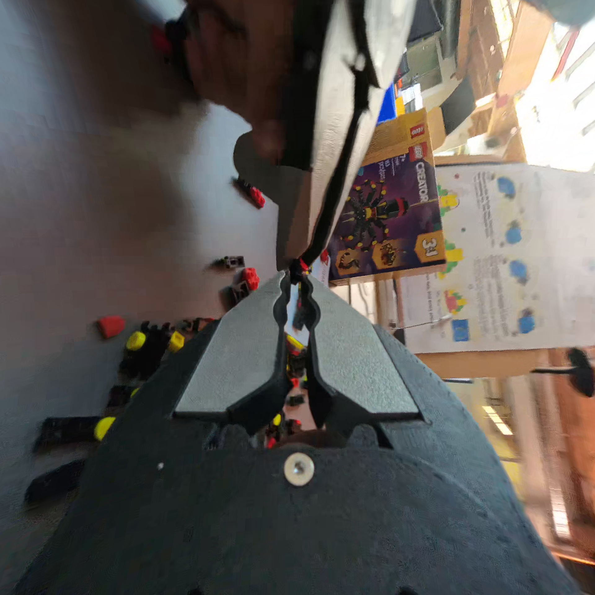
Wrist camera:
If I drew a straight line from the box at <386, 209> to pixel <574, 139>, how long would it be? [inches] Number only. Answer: 275.2
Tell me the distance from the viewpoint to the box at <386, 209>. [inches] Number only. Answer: 12.3
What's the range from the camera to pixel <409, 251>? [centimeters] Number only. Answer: 29.4
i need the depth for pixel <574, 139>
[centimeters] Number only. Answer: 449.8
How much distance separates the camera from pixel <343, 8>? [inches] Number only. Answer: 3.4
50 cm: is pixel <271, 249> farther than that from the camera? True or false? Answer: False
